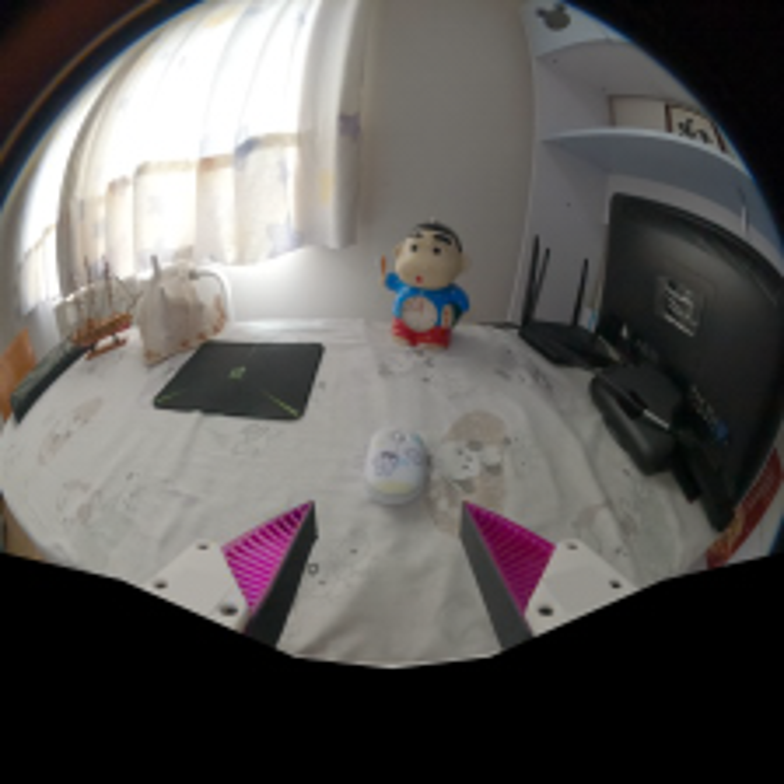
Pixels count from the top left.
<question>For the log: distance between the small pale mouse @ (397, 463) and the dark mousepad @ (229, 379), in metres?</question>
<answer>0.301 metres</answer>
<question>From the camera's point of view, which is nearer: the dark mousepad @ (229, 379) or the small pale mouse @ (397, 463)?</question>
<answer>The small pale mouse, I think.</answer>
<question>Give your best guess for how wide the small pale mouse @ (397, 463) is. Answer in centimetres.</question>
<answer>Maybe 5.9 centimetres.</answer>
